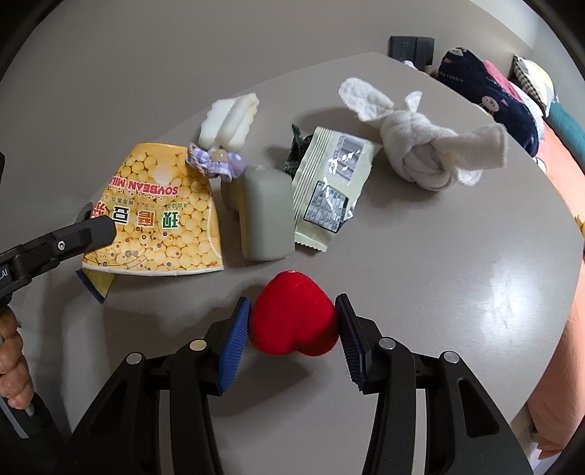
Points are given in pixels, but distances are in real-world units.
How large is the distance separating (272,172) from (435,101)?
263mm

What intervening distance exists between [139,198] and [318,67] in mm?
325

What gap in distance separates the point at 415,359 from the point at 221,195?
0.18 meters

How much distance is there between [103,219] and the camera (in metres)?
0.10

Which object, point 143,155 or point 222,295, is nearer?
point 143,155

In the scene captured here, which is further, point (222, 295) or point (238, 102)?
point (238, 102)

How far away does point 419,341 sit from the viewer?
120 mm

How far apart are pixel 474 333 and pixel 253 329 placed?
0.15m

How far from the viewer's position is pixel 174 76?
194 millimetres

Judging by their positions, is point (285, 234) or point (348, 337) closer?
point (348, 337)

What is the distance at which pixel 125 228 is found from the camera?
112 mm

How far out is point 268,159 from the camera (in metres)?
0.20

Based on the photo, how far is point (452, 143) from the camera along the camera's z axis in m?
0.11

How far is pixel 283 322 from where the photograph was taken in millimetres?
104

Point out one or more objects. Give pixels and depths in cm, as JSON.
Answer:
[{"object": "grey block", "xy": [267, 215], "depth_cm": 13.3}, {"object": "table", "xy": [457, 255], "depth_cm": 13.6}]

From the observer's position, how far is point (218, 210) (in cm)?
18.1

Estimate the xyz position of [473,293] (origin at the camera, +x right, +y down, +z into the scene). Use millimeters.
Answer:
(133, 35, 123)

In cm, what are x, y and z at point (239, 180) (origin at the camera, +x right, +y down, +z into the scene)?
(-3.3, -4.0, 13.3)
